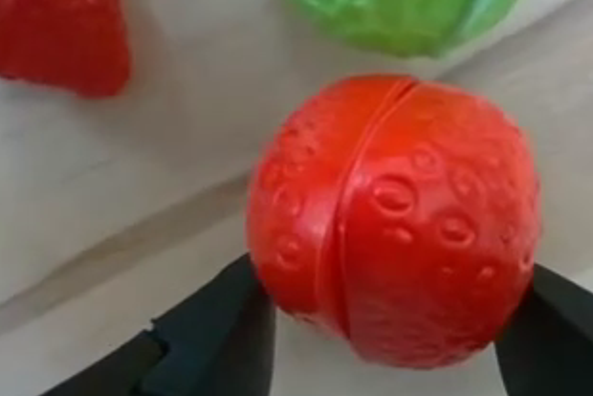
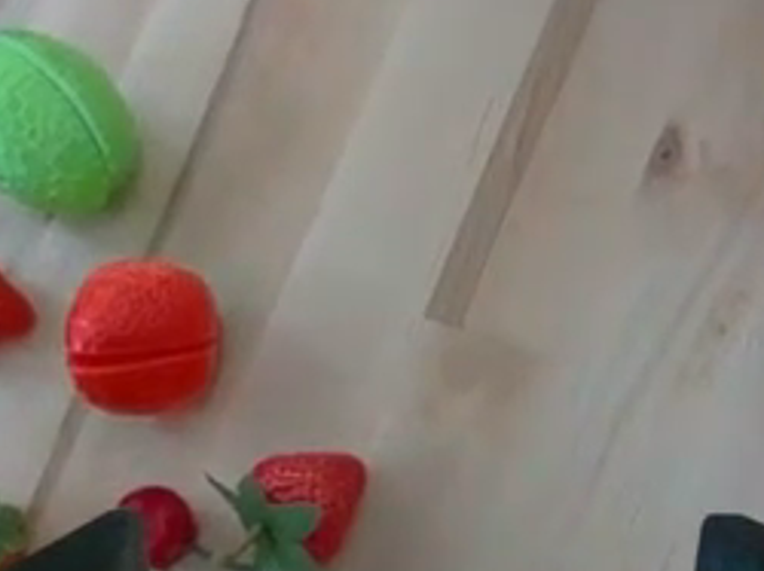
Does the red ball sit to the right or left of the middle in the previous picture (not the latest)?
Right
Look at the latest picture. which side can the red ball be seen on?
Left
